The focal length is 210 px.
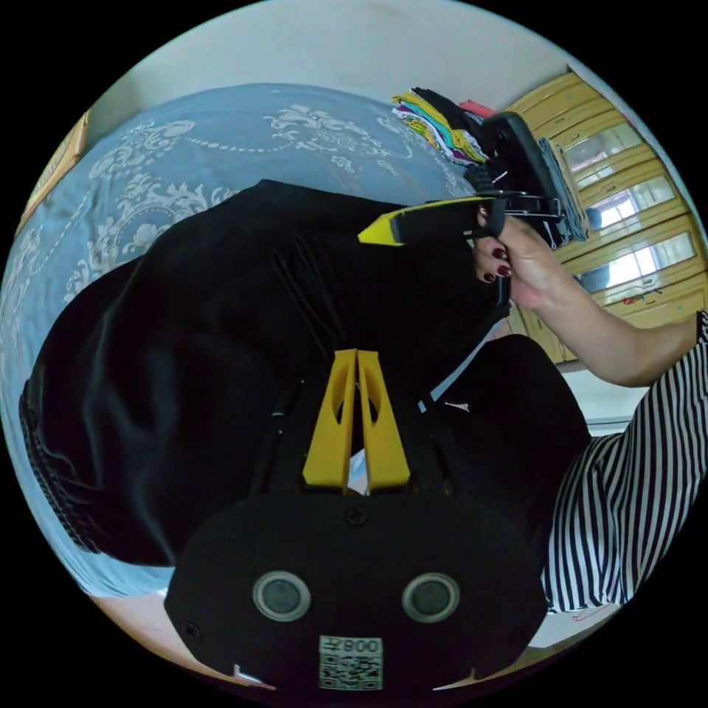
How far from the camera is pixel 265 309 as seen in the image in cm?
21.6

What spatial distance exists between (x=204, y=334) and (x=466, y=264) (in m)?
0.47

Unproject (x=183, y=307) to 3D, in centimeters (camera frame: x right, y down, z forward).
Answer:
(-18.6, -5.6, 16.8)

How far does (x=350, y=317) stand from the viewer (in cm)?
26.0

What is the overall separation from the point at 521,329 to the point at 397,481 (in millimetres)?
2510

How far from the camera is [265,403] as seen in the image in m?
0.20

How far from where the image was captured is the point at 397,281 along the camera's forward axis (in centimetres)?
30.3

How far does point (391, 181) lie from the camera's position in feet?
1.29

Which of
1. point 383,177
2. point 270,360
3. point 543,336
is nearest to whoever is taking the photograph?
point 270,360

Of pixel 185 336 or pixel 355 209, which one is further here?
pixel 355 209

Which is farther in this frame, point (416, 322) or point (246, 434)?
point (416, 322)

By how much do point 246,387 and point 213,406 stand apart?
40 mm

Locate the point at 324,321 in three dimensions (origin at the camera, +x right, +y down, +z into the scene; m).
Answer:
(-0.041, -0.046, 0.241)

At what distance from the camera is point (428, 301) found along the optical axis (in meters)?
0.32

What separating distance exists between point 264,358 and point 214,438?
9.8cm

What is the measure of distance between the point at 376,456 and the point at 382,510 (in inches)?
0.85

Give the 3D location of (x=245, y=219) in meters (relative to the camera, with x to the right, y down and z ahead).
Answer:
(-0.149, -0.187, 0.213)

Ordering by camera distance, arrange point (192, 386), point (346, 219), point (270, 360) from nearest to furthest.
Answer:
point (192, 386) < point (270, 360) < point (346, 219)

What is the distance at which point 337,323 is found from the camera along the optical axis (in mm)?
245

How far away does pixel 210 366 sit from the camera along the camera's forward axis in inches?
6.95

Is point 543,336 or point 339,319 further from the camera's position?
point 543,336

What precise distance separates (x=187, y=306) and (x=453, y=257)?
44.8 cm

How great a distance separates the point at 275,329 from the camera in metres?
0.22
